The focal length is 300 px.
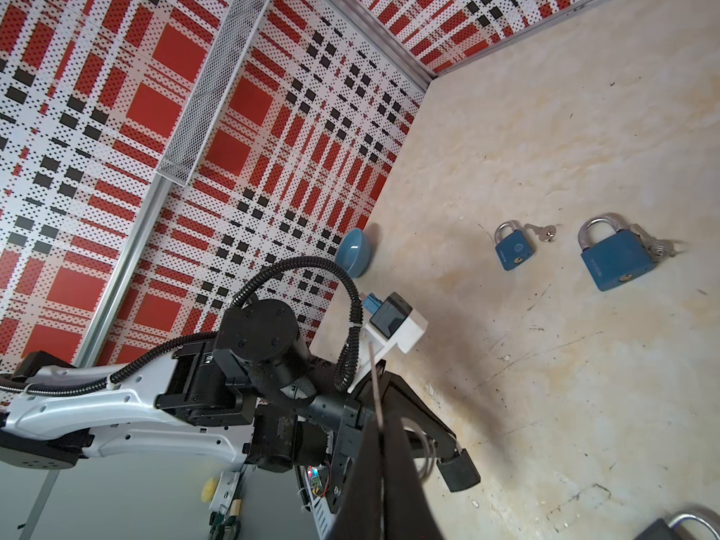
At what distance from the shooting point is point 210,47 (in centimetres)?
58.4

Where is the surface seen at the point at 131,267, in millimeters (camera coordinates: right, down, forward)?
(-453, -6, 638)

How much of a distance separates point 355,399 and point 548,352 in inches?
7.81

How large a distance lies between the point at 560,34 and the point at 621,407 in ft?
1.606

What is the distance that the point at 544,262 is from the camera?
33.4 cm

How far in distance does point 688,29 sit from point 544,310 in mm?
309

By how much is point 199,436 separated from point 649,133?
633mm

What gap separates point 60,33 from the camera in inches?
21.28

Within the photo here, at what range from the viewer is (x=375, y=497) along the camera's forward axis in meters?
0.063

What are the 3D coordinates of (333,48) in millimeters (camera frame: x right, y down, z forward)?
(-59, -487, 708)

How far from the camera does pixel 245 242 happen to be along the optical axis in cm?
73.4

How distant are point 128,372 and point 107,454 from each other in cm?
15.9

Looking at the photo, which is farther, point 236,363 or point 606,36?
point 606,36

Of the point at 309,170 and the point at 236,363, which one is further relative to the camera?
the point at 309,170

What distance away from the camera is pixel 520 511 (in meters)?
0.274

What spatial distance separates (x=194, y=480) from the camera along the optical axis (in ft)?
2.737

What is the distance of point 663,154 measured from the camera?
269mm

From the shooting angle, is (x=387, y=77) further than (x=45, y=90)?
Yes

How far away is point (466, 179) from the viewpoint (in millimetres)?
500

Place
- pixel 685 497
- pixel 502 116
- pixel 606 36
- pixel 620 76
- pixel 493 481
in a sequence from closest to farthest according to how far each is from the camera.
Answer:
pixel 685 497
pixel 493 481
pixel 620 76
pixel 606 36
pixel 502 116

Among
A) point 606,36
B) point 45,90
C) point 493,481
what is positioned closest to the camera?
point 493,481

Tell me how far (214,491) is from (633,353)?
37.54 inches

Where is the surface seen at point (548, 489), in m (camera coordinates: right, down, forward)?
(0.167, 0.181, 0.261)
